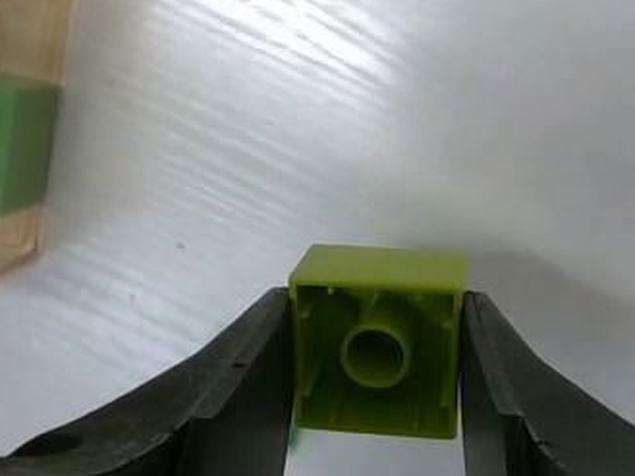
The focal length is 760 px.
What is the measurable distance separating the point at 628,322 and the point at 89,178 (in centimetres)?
14.6

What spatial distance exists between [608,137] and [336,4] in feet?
0.249

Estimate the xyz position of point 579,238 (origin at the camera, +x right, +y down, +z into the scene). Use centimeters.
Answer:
(6.8, 0.0, 18.9)

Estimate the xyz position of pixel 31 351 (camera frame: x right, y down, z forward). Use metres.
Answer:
(-0.078, 0.031, 0.219)

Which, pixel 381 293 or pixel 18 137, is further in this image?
pixel 18 137

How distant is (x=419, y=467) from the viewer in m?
0.208

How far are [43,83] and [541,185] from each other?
128 millimetres

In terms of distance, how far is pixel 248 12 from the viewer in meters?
0.191

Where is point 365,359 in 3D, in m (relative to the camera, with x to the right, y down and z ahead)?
(0.009, 0.022, 0.140)

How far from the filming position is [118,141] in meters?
0.203

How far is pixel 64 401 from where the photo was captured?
8.68 inches

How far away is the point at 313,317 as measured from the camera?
5.63 inches

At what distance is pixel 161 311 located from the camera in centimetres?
21.0

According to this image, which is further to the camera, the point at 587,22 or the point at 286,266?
the point at 286,266

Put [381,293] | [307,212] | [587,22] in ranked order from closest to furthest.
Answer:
[381,293]
[587,22]
[307,212]

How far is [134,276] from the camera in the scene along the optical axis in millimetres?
210

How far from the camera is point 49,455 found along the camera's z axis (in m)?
0.074

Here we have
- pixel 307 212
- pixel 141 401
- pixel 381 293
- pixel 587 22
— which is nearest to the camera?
pixel 141 401

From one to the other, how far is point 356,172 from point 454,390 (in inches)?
2.90

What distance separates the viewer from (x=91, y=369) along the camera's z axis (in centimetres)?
21.7

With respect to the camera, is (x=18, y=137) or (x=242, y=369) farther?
(x=18, y=137)

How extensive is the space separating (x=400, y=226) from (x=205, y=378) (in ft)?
0.338
